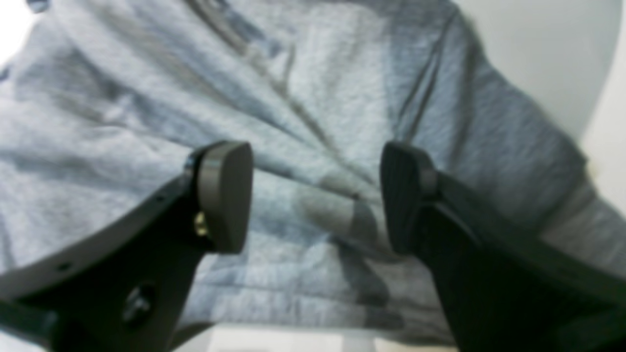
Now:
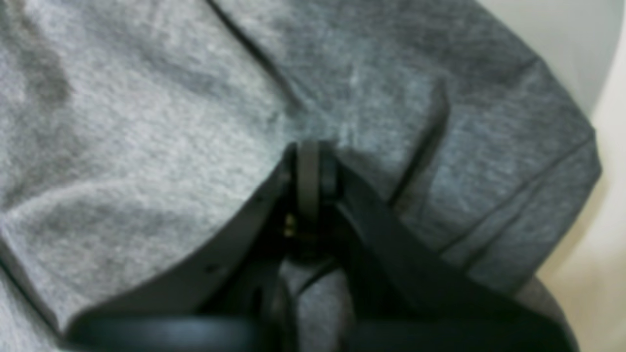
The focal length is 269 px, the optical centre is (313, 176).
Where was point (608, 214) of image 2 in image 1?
out of view
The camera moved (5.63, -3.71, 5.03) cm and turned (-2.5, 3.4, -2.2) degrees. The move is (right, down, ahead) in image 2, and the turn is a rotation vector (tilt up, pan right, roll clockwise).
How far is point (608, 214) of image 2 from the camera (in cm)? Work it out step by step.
Match in image 1: out of view, so can't triangulate
Depth by eye: about 11.3 cm
